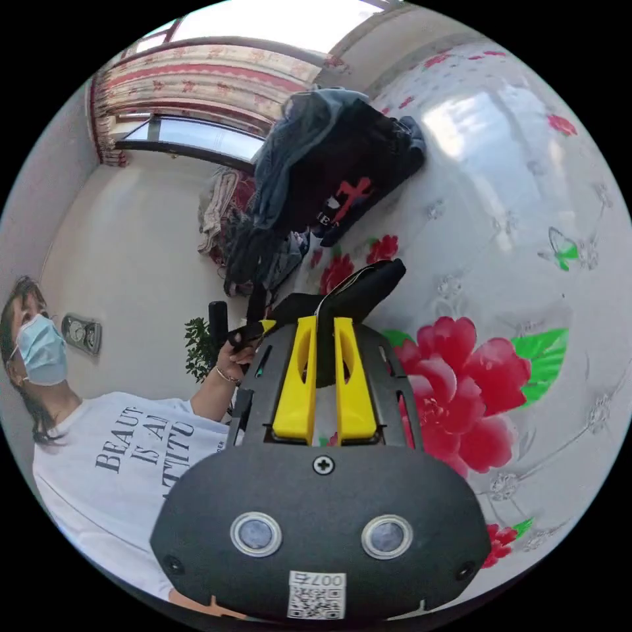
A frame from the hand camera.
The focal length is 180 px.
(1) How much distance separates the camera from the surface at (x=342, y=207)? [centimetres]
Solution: 45.3
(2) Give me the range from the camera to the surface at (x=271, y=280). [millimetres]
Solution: 990
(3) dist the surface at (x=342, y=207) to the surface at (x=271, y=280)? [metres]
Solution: 0.628
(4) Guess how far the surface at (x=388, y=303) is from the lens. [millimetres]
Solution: 333
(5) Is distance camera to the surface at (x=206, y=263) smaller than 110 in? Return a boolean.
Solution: true
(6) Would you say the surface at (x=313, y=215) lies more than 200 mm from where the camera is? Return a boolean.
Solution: true
